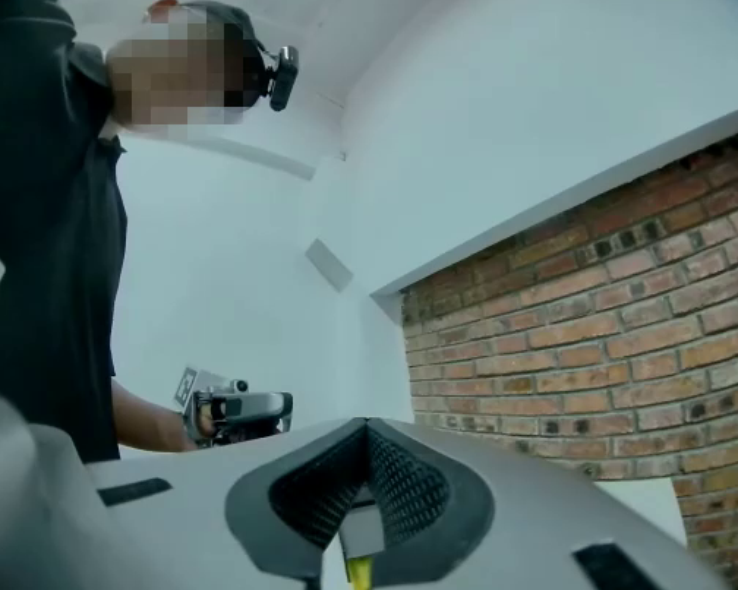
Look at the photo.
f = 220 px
what's the real distance the surface at (520,273) to the surface at (432,504)
I need it in inches. No need to be exact. Digits only.
=> 26
The surface at (265,278) to the surface at (541,224), how far (inches)? No need to be exact. Digits only.
=> 38
The surface at (459,318) and the surface at (520,273): which is further from the camera?
=> surface at (459,318)
